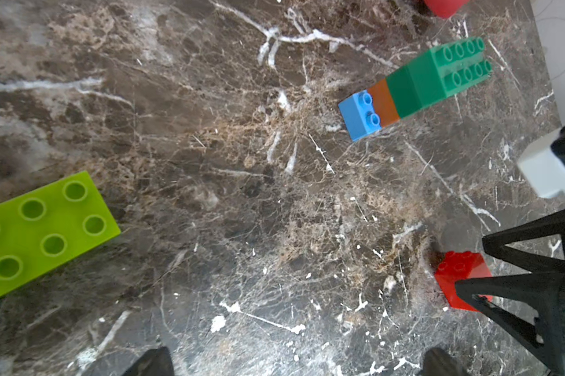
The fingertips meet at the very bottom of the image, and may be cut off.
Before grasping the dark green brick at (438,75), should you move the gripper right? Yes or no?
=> Yes.
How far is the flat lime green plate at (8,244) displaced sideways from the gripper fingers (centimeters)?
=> Left 11.6 centimeters.
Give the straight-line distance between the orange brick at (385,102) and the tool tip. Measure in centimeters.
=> Approx. 19.4 centimeters.
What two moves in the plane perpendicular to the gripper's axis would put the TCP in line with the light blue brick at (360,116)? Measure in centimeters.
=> Right 5.3 centimeters and up 3.6 centimeters.
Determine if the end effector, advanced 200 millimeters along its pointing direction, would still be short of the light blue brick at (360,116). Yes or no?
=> No.
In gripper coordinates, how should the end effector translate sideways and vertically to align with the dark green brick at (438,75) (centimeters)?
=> Right 9.5 centimeters and up 6.7 centimeters.
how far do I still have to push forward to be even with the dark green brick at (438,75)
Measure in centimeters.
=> Approx. 14.4 centimeters.
